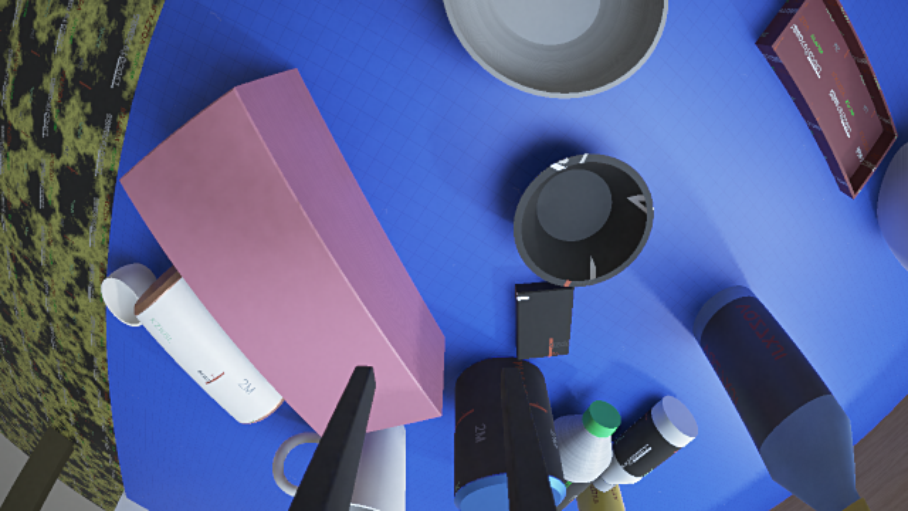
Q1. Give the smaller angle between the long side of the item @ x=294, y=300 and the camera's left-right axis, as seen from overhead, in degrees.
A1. 67 deg

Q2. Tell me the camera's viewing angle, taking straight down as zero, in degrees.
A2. 30 deg

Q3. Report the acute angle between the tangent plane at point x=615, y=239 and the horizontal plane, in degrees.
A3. 62 deg

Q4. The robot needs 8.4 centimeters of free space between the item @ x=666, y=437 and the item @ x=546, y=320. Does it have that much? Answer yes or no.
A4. yes

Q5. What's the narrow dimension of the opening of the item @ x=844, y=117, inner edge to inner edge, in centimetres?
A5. 6.9 centimeters

